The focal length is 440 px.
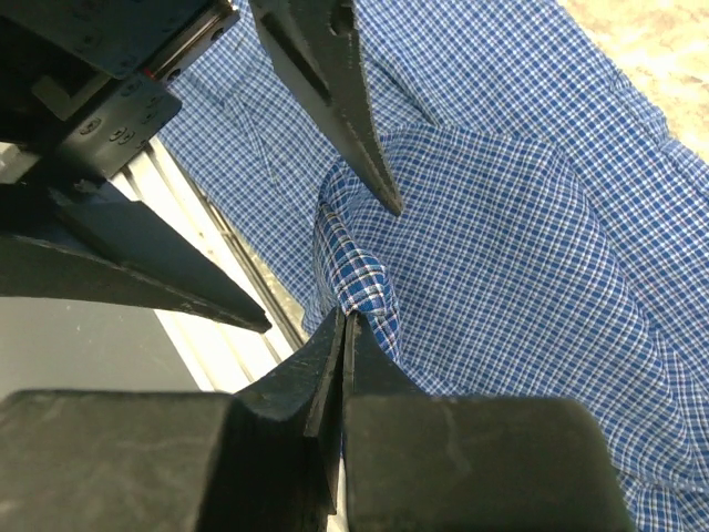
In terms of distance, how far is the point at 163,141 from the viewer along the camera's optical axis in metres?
0.367

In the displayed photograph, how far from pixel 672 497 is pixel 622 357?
0.097m

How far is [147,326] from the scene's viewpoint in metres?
0.378

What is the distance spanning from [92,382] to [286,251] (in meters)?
0.223

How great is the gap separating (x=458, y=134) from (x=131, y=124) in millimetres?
216

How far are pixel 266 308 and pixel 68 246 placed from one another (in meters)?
0.258

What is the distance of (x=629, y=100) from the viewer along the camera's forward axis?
10.78 inches

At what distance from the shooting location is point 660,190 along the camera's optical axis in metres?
0.265

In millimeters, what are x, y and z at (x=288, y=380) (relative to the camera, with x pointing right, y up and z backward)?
(-14, -23, -84)

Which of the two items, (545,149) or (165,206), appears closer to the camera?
(545,149)

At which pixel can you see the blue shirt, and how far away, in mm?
[521,245], 276 mm

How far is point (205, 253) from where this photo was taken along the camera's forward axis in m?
0.371

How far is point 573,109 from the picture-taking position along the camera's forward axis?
11.11 inches

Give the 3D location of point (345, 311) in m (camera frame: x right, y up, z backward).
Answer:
(-0.006, -0.015, -0.132)

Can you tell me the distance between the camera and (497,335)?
0.300 meters

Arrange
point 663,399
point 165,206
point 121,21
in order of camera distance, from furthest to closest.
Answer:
point 165,206, point 663,399, point 121,21

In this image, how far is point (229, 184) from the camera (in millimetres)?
353
